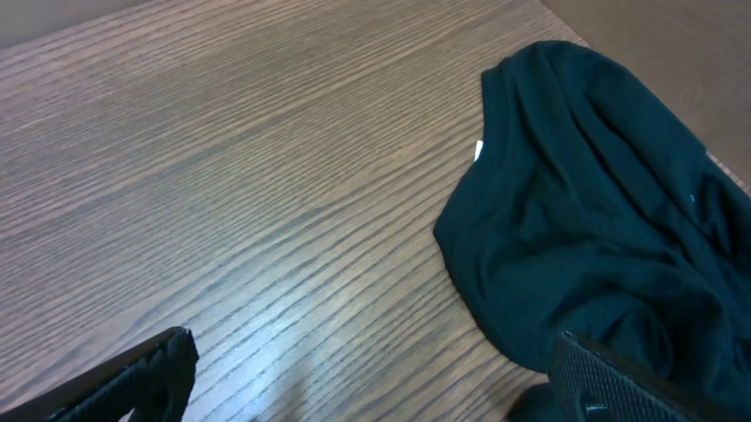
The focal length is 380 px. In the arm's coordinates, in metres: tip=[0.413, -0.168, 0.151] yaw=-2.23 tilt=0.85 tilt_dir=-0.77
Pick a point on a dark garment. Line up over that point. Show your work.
Dark garment: pixel (593, 226)
Going straight down, the gripper lands at: (341, 364)
Offset right in the picture: about 0.177 m
Offset up in the picture: about 0.094 m
Picture right, in the arm's axes = (cos(yaw), sin(yaw)) = (cos(-2.23), sin(-2.23)) = (-0.612, -0.790)
Picture up, in the arm's axes = (-sin(yaw), cos(yaw)) = (0.790, -0.612)
Move = offset right * picture right + offset up * picture up = 0.177 * (-0.612, -0.790) + 0.094 * (0.790, -0.612) = (-0.034, -0.197) m
New position = tip + move = (0.413, -0.168) + (-0.034, -0.197) = (0.379, -0.365) m
Distance to move = sqrt((-0.034)^2 + (-0.197)^2) = 0.200 m
Already lined up (within 0.02 m)? 0.200 >= 0.02, so no
